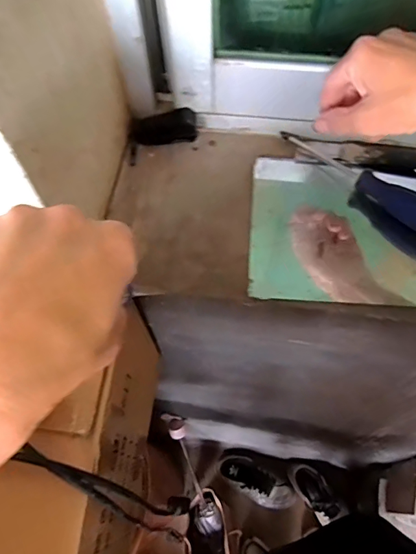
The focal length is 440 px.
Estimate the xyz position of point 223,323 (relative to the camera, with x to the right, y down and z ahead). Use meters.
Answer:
(0.016, 0.048, 0.448)

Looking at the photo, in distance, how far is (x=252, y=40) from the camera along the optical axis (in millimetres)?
477

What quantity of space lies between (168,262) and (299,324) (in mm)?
140

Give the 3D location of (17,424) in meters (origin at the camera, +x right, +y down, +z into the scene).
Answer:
(-0.065, 0.051, 0.149)

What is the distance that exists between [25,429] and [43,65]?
0.814 feet

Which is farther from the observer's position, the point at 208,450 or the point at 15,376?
the point at 208,450

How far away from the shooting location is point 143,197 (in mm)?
448

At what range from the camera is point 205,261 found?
41.6 centimetres

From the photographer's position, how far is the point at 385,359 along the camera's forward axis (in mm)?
474

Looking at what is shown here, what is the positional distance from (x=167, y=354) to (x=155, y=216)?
212 mm

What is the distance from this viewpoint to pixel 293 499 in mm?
1225

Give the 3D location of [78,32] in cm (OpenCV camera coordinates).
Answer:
(-10.1, -19.2, 34.4)

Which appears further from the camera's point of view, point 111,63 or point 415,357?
point 415,357

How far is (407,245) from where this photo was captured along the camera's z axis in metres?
0.428

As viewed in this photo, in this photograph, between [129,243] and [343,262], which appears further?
[343,262]

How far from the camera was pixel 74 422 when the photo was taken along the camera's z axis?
13.25 inches

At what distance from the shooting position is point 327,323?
0.411 meters

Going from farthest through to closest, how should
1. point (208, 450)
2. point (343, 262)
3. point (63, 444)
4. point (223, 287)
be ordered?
point (208, 450) > point (343, 262) > point (223, 287) > point (63, 444)

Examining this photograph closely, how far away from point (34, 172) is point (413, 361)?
41.5 cm

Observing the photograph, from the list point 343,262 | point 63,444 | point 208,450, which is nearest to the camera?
point 63,444

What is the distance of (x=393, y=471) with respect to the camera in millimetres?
1040

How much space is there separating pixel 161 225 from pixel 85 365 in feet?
0.888

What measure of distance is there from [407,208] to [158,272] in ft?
0.793
